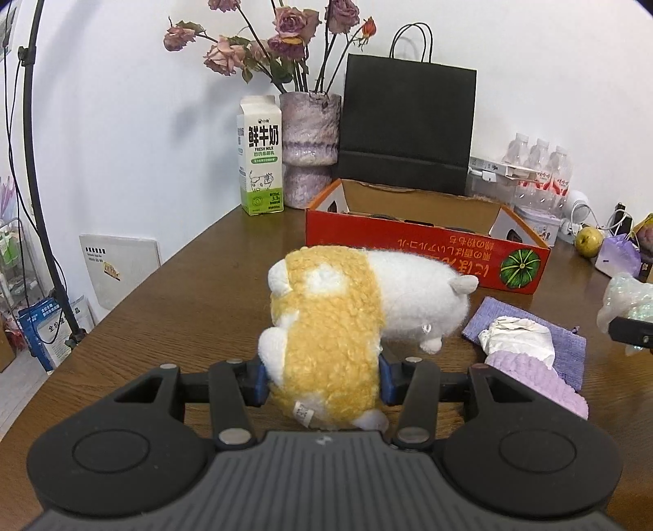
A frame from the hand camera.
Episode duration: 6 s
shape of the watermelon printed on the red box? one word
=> round
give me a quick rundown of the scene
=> A brown table holds plush toys, an open red box, a black paper bag, a carton and a vase of dried-looking flowers, with folded cloths and some bottles to the right. Black gripper parts fill the bottom of the frame, right in front of the plush toys.
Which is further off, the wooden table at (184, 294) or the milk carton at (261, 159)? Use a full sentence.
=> Of the wooden table at (184, 294) and the milk carton at (261, 159), the more distant from the viewpoint is the milk carton.
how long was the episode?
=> 6 s
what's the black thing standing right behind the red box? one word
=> bag
